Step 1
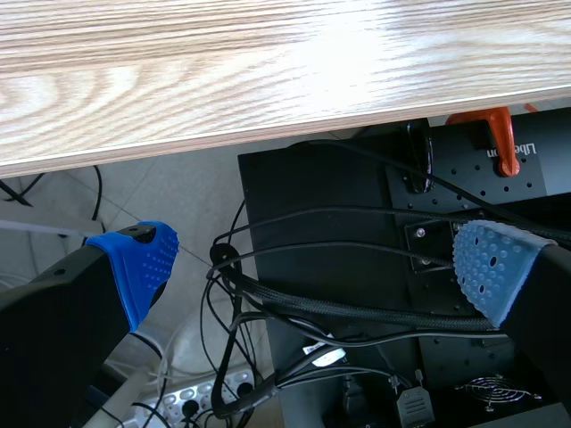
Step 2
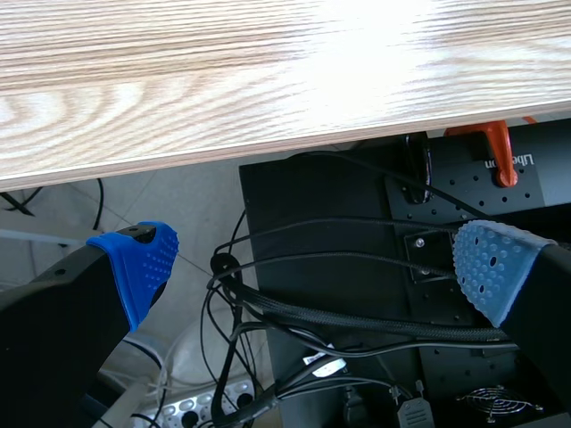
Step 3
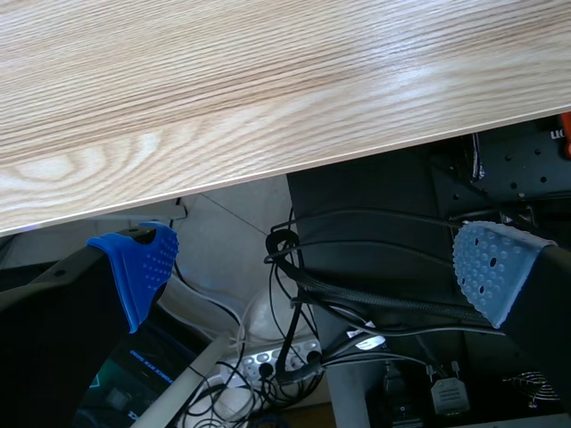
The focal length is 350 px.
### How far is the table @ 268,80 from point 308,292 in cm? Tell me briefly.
My estimate is 27 centimeters.

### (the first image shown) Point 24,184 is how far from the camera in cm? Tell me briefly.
About 79 centimeters.

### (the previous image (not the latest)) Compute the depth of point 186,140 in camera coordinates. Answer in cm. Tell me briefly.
Depth: 15 centimeters.

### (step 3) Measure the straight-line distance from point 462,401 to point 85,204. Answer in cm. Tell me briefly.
Roughly 35 centimeters.

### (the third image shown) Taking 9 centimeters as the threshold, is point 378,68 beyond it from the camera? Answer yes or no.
Yes.

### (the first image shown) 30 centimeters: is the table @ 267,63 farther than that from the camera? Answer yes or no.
No.

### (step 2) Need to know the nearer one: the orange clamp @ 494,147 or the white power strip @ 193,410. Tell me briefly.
The orange clamp is closer to the camera.

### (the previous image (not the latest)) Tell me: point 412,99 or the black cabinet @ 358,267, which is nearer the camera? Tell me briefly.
Point 412,99 is closer to the camera.

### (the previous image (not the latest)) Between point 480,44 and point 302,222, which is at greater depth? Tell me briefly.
Probably point 302,222.

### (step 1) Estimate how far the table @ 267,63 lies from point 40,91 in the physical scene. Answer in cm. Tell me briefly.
roughly 9 centimeters

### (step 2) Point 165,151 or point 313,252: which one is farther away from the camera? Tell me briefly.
It's point 313,252.

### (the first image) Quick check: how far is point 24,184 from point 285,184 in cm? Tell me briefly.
About 73 centimeters.

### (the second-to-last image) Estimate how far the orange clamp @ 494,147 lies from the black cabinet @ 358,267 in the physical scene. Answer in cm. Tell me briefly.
roughly 21 centimeters

